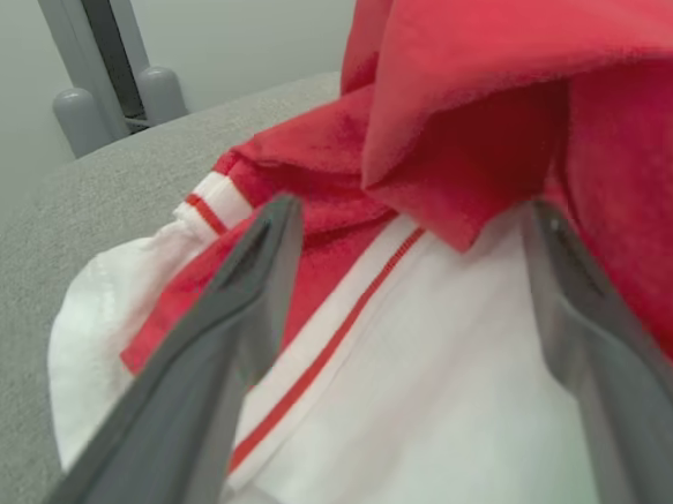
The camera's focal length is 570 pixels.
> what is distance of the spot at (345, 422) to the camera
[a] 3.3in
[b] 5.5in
[b] 5.5in
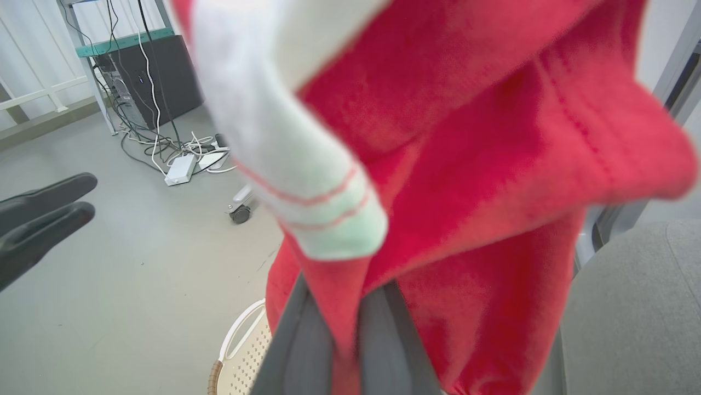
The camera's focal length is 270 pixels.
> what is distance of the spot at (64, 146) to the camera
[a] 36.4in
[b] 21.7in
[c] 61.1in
[c] 61.1in
